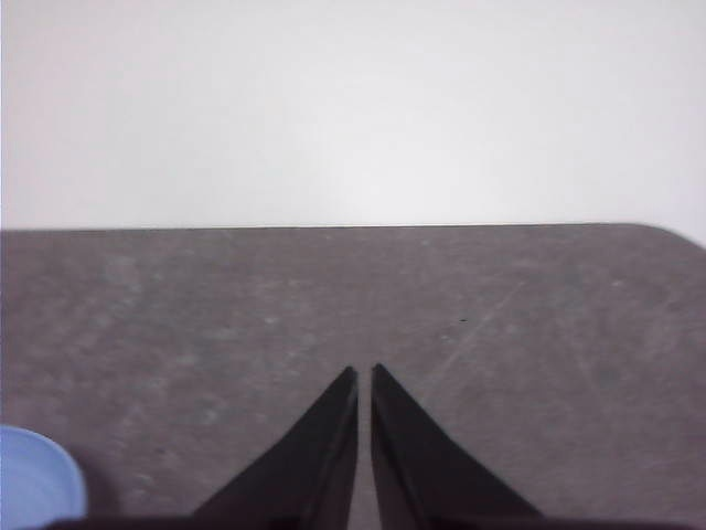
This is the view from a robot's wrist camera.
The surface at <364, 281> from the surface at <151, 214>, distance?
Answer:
About 337 mm
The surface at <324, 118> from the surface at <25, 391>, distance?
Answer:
About 453 mm
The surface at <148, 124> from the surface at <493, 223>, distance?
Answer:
About 494 mm
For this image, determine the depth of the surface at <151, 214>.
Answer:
About 697 mm
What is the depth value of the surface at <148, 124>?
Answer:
About 648 mm
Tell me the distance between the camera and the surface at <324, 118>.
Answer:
About 659 mm
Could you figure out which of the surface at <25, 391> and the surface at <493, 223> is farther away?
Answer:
The surface at <493, 223>
